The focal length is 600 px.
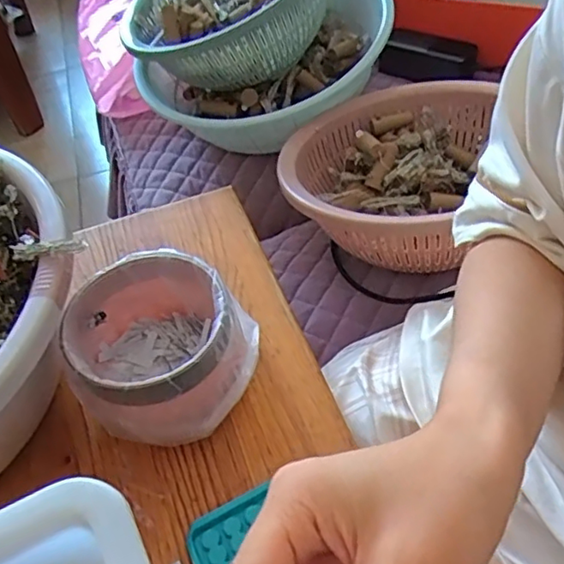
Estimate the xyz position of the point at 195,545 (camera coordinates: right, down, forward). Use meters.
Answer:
(-0.057, 0.172, 0.390)

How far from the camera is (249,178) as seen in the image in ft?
2.56

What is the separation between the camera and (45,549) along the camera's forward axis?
29.8cm

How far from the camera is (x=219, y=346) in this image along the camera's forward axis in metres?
0.40

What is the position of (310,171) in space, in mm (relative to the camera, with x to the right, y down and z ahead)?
(33, -128, 688)

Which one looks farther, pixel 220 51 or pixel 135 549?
pixel 220 51

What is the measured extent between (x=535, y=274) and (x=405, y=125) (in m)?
0.44

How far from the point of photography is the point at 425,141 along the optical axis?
66.3 cm

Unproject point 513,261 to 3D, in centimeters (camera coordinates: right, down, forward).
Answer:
(12.6, -1.1, 32.6)

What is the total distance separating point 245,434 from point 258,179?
1.366ft

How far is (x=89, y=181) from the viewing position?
60.60 inches

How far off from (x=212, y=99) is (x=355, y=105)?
0.19 m

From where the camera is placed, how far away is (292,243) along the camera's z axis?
70.7 centimetres

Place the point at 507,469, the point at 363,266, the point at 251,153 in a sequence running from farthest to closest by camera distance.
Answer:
the point at 251,153 → the point at 363,266 → the point at 507,469

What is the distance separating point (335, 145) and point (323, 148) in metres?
0.02

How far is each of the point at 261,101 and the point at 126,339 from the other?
0.41 m

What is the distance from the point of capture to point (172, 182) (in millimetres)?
795

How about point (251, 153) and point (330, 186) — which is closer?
point (330, 186)

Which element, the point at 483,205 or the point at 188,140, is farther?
the point at 188,140

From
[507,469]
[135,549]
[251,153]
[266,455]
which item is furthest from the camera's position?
[251,153]

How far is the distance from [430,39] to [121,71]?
1.489ft

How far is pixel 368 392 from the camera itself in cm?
46.8

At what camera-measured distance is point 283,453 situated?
0.43 meters
